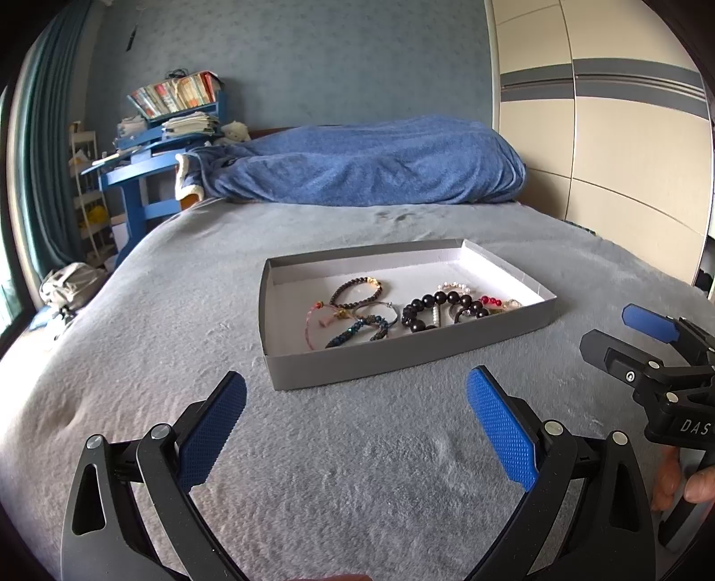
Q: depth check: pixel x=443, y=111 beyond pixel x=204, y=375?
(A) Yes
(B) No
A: A
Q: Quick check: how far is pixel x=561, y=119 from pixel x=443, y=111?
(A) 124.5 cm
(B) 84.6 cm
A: B
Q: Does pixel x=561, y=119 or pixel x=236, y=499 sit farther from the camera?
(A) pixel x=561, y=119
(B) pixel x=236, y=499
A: A
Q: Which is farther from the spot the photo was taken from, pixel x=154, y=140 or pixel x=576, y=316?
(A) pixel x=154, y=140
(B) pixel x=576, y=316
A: A
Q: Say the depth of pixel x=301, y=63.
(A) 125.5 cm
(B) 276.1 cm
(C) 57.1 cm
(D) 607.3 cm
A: A
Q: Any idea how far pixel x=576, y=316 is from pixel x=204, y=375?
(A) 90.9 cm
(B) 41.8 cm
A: B
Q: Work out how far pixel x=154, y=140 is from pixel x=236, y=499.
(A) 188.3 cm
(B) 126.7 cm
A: A
